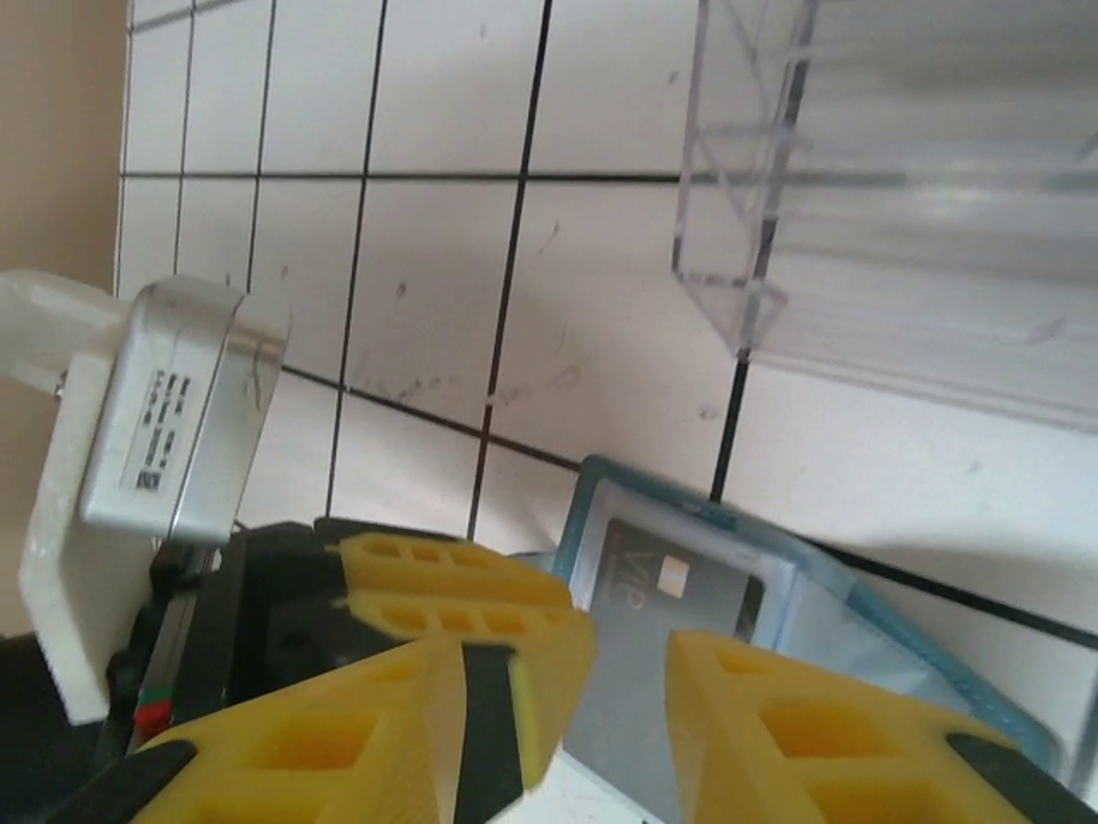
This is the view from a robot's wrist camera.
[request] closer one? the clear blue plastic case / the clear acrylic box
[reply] The clear acrylic box.
